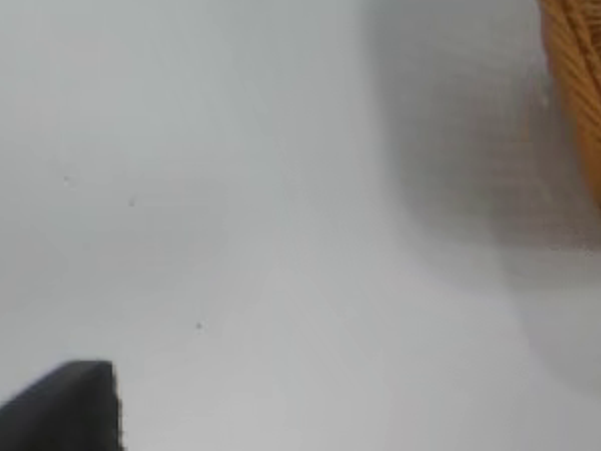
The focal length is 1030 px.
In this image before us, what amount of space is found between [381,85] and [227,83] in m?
0.076

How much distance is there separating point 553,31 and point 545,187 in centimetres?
8.0

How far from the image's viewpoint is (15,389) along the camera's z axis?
0.411m

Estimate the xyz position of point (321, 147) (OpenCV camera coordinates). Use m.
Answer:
(0.010, -0.037, 0.490)

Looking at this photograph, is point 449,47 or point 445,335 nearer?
point 445,335

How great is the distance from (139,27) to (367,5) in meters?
0.119

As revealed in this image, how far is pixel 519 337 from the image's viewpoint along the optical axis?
425 millimetres

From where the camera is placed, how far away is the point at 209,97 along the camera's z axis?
1.670 feet

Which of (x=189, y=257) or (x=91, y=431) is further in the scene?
(x=189, y=257)

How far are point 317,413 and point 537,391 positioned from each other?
89 millimetres

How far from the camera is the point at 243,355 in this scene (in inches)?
16.56

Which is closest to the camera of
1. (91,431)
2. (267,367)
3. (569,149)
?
(91,431)

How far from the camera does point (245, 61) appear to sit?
52.6cm

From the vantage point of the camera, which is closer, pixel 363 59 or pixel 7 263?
pixel 7 263

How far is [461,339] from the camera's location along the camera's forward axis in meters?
0.425

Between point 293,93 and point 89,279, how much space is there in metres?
0.139

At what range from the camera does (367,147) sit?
49.0cm

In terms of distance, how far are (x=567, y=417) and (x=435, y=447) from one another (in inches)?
2.16

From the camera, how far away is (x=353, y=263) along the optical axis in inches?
17.66

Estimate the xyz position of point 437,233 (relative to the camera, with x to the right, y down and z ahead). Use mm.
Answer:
(61, 4, 459)

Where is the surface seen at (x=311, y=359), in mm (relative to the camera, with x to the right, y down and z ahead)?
(5, 54, 419)

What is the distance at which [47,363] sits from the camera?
1.373ft

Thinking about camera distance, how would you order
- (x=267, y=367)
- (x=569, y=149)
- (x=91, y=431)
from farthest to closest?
(x=569, y=149), (x=267, y=367), (x=91, y=431)
